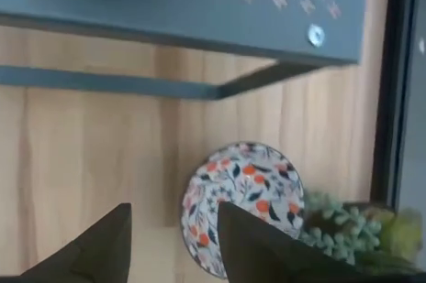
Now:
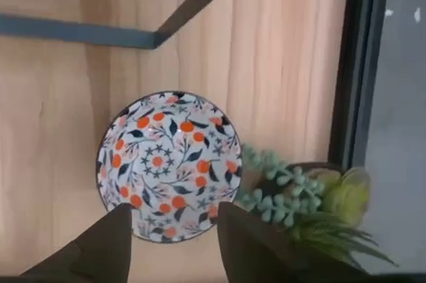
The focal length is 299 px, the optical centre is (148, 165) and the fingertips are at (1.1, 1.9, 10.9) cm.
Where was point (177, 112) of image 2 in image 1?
[243, 158]
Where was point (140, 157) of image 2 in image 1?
[205, 198]
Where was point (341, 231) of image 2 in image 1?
[403, 269]
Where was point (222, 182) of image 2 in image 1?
[284, 222]
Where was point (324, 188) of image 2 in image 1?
[381, 227]
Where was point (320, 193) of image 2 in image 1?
[378, 232]
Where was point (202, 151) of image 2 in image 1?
[262, 192]
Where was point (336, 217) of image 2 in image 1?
[395, 256]
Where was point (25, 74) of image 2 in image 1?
[106, 124]
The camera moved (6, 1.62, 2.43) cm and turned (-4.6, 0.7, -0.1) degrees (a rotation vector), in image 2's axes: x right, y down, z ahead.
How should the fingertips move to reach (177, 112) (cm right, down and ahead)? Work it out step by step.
In image 1: (243, 158)
Lens distortion: small
Without the rotation = (243, 158) rotated by (4.6, -0.7, 0.1) degrees = (239, 134)
Disparity in x = 239 - 177 = 62 px
Pixels from centre = 239 - 148 = 91 px
Depth = (focal length * move right - pixels from centre * move ahead) / disparity = (299 * 6 - 91 * 2.43) / 62 = (1794 - 221.13) / 62 = 1572.87 / 62 = 25.4 cm
Right of the camera = (x - centre x) * depth / focal length = (177 - 148) * 25.4 / 299 = 2.5 cm
Down from the camera = (y - centre y) * depth / focal length = (112 - 165) * 25.4 / 299 = -4.5 cm
From the fingertips = (right, down, depth) - fingertips = (2.5, -4.5, 25.4) - (1.1, 1.9, 10.9) = (1.4, -6.4, 14.5) cm
Would the fingertips close on that exact spot? no
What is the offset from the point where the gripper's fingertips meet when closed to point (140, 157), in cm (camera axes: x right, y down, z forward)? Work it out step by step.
In image 1: (205, 198)
Lens distortion: small
Without the rotation = (205, 198) rotated by (4.6, -0.7, 0.1) degrees = (201, 174)
Disparity in x = 201 - 140 = 61 px
Pixels from centre = 201 - 148 = 53 px
Depth = (focal length * move right - pixels from centre * move ahead) / disparity = (299 * 6 - 53 * 2.43) / 61 = (1794 - 128.79) / 61 = 1665.21 / 61 = 27.3 cm
Right of the camera = (x - centre x) * depth / focal length = (140 - 148) * 27.3 / 299 = -0.7 cm
Down from the camera = (y - centre y) * depth / focal length = (157 - 165) * 27.3 / 299 = -0.7 cm
From the fingertips = (right, down, depth) - fingertips = (-0.7, -0.7, 27.3) - (1.1, 1.9, 10.9) = (-1.8, -2.6, 16.4) cm
Would the fingertips close on that exact spot? no
